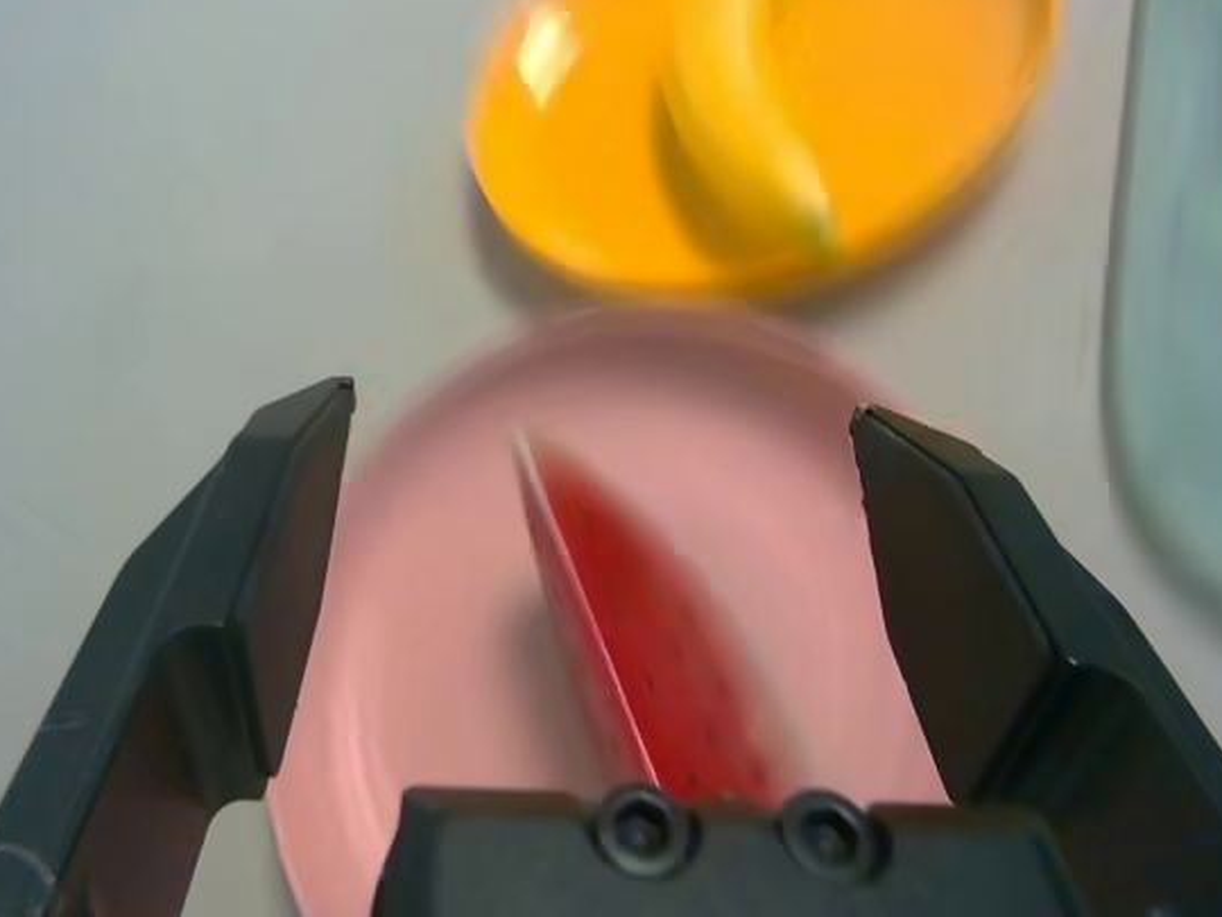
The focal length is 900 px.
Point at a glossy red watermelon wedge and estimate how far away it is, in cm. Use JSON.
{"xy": [657, 678], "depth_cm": 21.8}
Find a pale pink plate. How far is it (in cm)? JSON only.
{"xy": [713, 417], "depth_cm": 27.5}
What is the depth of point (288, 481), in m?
0.096
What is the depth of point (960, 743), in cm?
9.4
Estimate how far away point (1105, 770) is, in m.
0.078
